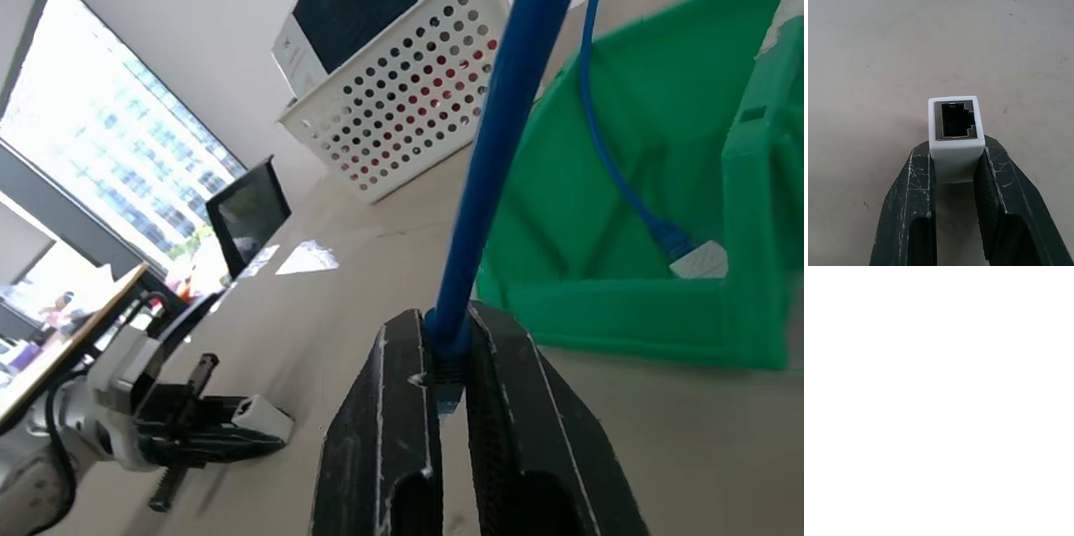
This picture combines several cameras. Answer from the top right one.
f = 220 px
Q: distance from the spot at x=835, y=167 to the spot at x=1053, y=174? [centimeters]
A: 10.3 cm
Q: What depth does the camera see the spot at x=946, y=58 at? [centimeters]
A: 14.2 cm
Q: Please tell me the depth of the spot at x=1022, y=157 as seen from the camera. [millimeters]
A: 106 mm
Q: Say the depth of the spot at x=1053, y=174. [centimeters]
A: 10.2 cm
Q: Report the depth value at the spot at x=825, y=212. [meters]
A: 0.093 m
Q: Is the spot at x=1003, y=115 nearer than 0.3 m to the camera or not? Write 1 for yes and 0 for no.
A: 1
